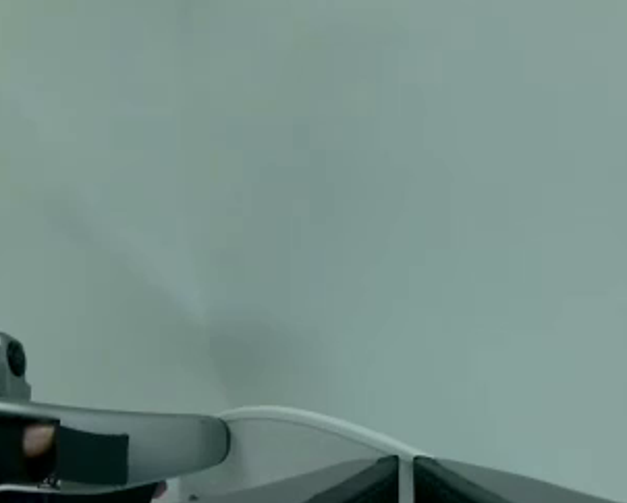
what is distance of the point at x=495, y=206 to the camera
(a) 71.1cm (b) 36.6cm
(b)
what is distance of the point at x=464, y=329 to the camera
(a) 71.4cm (b) 22.4cm (c) 127.6cm (d) 40.0cm
(d)
what is distance of the point at x=387, y=240 to the camera
(a) 82.9cm (b) 46.2cm
(b)
what is distance of the point at x=314, y=383 to the camera
(a) 85.3cm (b) 57.2cm
(b)
what is distance of the point at x=582, y=377 to the camera
(a) 29.7cm (b) 49.6cm (c) 17.8cm
(a)
what is distance of the point at x=613, y=55 to the camera
(a) 25.7cm (b) 36.7cm
(a)
